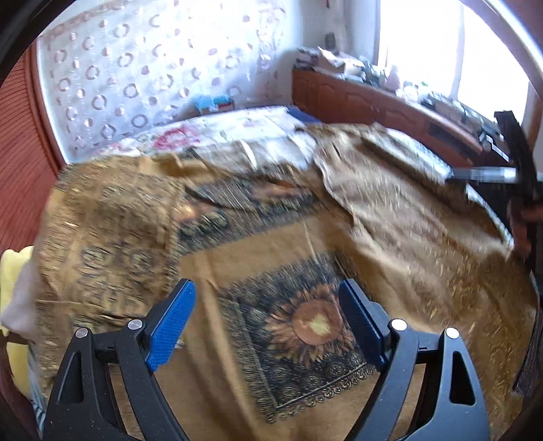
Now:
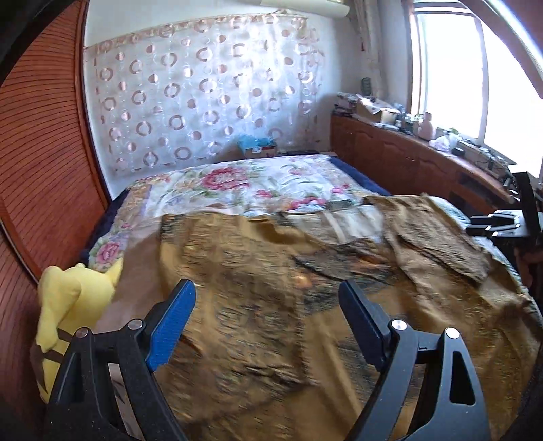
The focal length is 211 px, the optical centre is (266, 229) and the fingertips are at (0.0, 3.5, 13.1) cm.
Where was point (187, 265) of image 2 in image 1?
[69, 207]
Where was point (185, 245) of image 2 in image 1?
[71, 188]
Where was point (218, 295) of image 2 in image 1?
[89, 233]
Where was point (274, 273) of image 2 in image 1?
[150, 203]
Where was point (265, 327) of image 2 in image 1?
[132, 267]
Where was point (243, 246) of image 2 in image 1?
[132, 181]
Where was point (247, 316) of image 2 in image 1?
[114, 255]
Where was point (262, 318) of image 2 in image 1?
[129, 257]
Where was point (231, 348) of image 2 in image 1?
[88, 291]
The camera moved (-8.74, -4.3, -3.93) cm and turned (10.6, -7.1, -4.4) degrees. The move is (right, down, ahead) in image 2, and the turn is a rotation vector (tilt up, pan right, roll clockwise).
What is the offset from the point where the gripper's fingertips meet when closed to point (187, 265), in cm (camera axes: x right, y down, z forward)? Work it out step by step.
Same point in image 1: (69, 207)
Lens distortion: too large to triangulate
Estimated depth: about 19.3 cm
Right of the camera: about -7.7 cm
Down from the camera: about 3.5 cm
Offset = (right, down, depth) - fingertips = (-7.7, 3.5, 19.3) - (0.0, 3.5, 13.1) = (-7.7, 0.0, 6.2) cm
Between the fingers? no
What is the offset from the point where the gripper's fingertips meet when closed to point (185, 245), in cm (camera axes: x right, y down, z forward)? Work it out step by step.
Same point in image 1: (71, 188)
Lens distortion: too large to triangulate
Estimated depth: about 20.7 cm
Right of the camera: about -8.4 cm
Down from the camera: about 1.8 cm
Offset = (right, down, depth) - fingertips = (-8.4, 1.8, 20.7) - (0.0, 3.5, 13.1) = (-8.4, -1.7, 7.6) cm
Between the fingers? no
